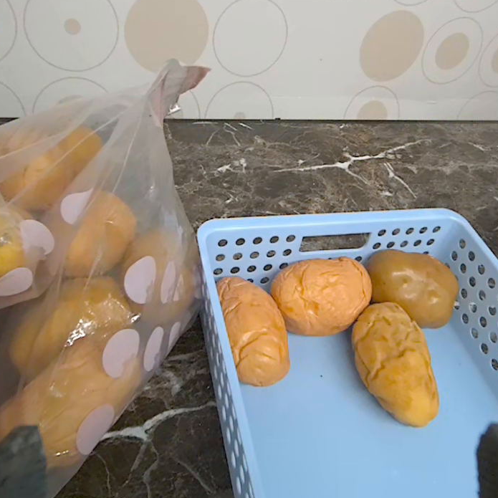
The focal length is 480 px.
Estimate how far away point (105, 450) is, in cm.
32.1
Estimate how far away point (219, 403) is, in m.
0.34
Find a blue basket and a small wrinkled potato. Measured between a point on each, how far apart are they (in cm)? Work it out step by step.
Blue basket: at (355, 491), depth ≈ 32.8 cm
Small wrinkled potato: at (393, 360), depth ≈ 35.9 cm
Gap in the image plane ≈ 8.0 cm
Depth gap = 35.9 - 32.8 = 3.1 cm
Distance = sqrt(gap in the image plane^2 + depth gap^2) = sqrt(8.0^2 + 3.1^2) = 8.6 cm
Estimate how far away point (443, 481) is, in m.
0.35
